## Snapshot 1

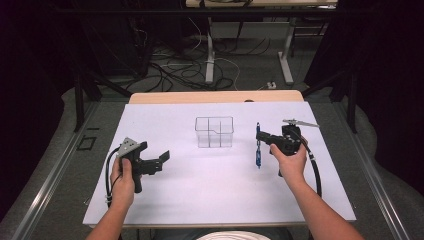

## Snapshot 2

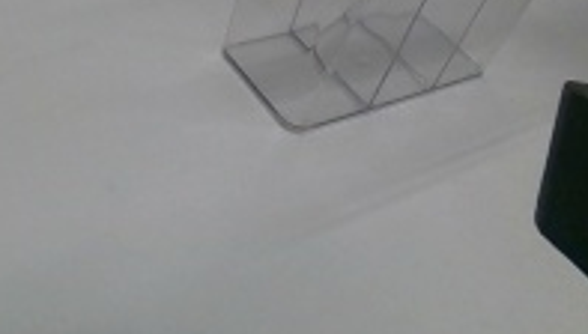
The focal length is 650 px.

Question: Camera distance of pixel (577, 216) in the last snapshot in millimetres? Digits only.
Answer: 95

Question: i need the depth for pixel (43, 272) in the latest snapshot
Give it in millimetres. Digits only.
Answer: 196

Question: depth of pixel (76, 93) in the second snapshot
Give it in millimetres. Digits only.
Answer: 250

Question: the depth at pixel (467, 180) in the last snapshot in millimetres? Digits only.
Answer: 283

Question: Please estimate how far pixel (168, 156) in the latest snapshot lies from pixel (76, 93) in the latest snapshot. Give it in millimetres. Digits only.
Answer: 48

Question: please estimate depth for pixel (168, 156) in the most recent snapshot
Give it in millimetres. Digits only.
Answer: 243

